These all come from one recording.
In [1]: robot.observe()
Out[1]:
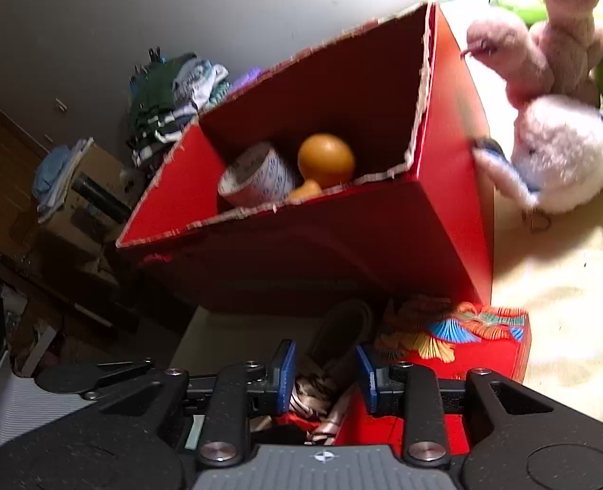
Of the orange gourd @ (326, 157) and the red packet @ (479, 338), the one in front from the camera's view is the red packet.
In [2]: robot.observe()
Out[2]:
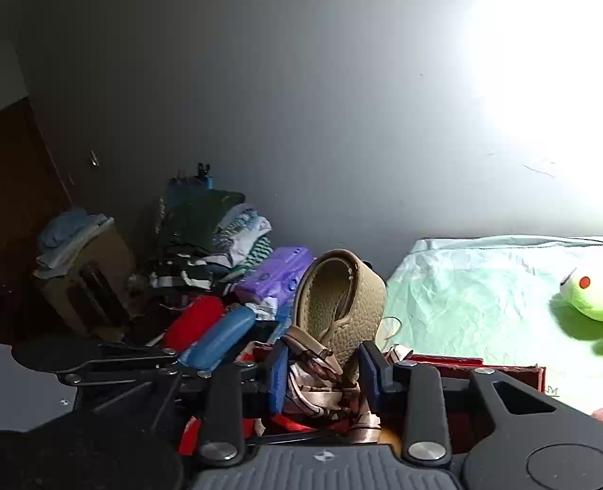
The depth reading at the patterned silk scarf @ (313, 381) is 137 millimeters.
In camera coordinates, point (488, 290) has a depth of 504 millimeters.
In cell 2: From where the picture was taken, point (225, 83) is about 841 millimeters away.
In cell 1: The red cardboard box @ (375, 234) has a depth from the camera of 159 millimeters.
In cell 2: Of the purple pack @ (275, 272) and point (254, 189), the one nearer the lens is the purple pack @ (275, 272).
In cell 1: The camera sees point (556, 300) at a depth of 174 millimeters.
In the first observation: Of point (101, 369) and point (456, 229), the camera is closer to point (456, 229).
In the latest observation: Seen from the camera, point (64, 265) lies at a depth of 1036 millimeters.
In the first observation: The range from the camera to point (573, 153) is 155 millimeters.
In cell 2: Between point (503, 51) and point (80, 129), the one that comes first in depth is point (503, 51).
